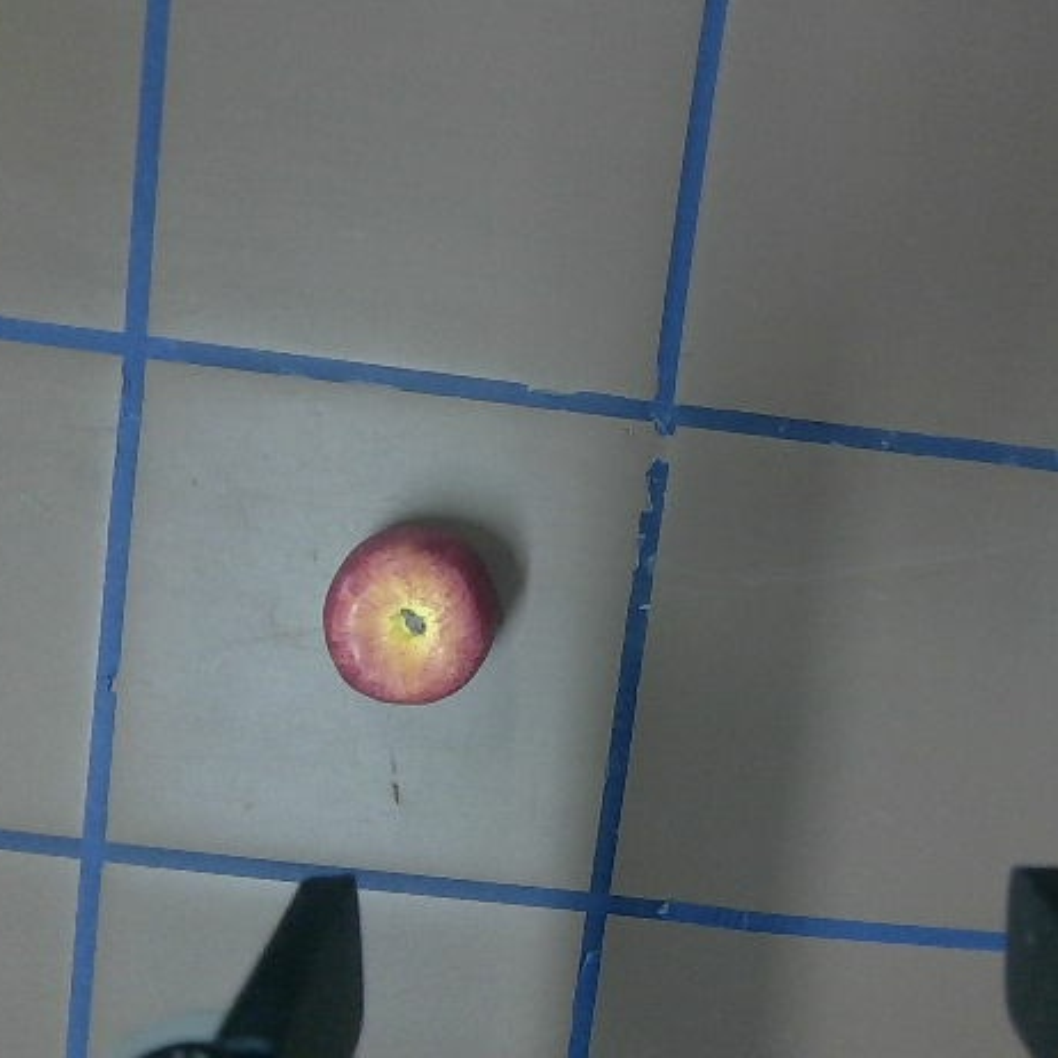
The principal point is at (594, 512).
With the camera at the origin and axes x right, y forward, z up, what are the coordinates of the red apple in millimetres? -> (-73, 430, -40)
